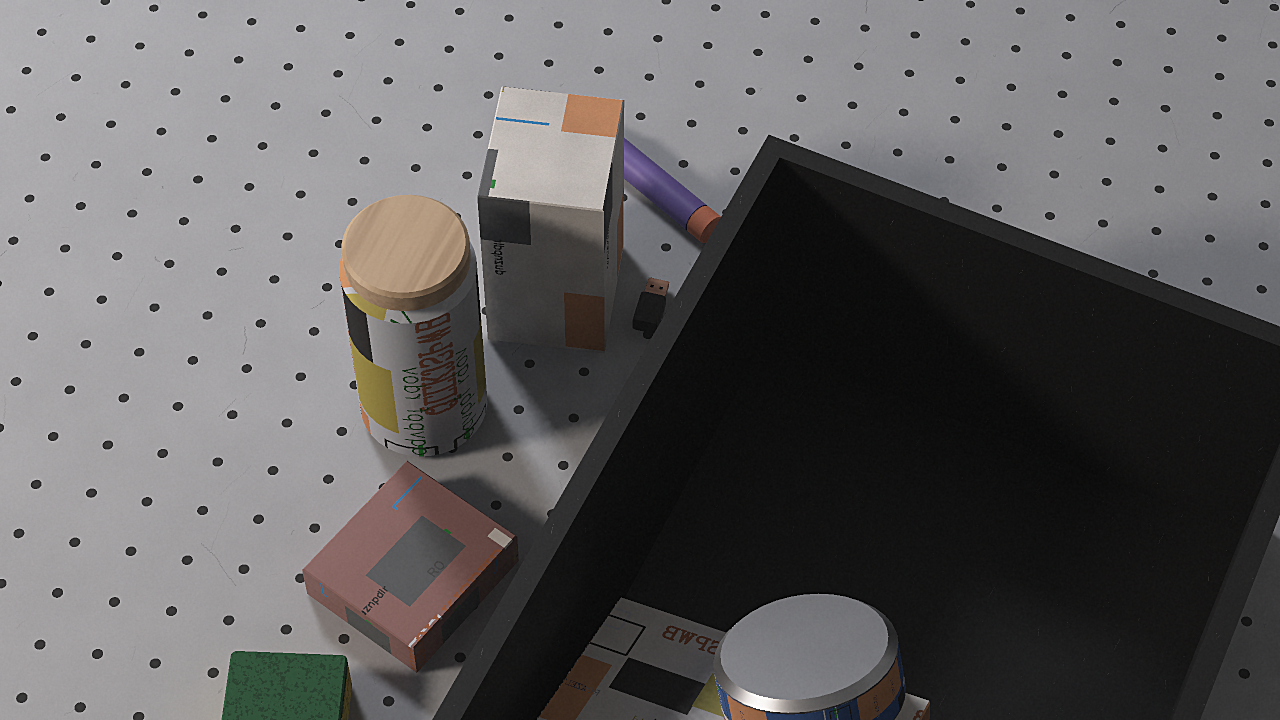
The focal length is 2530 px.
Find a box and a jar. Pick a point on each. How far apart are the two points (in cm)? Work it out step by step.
Box: pixel (552, 218), depth ~ 130.6 cm
Jar: pixel (414, 324), depth ~ 125.5 cm
Gap across the image ~ 8.7 cm
Depth gap = 130.6 - 125.5 = 5.1 cm
Distance = sqrt(gap across the image**2 + depth gap**2) = sqrt(8.7**2 + 5.1**2) = 10.1 cm
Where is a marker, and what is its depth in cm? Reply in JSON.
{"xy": [668, 194], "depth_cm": 144.4}
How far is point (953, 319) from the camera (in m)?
1.308
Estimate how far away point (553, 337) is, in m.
1.398
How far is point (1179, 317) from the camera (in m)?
1.223
